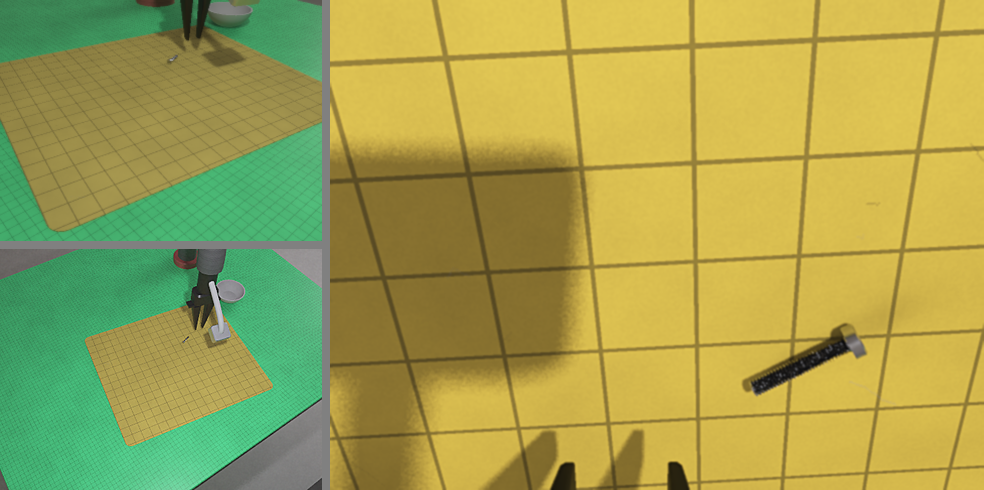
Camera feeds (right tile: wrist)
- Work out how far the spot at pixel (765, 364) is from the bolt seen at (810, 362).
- 1.1 cm
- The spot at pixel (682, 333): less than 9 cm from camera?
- No
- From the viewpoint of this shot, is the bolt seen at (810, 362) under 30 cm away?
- Yes
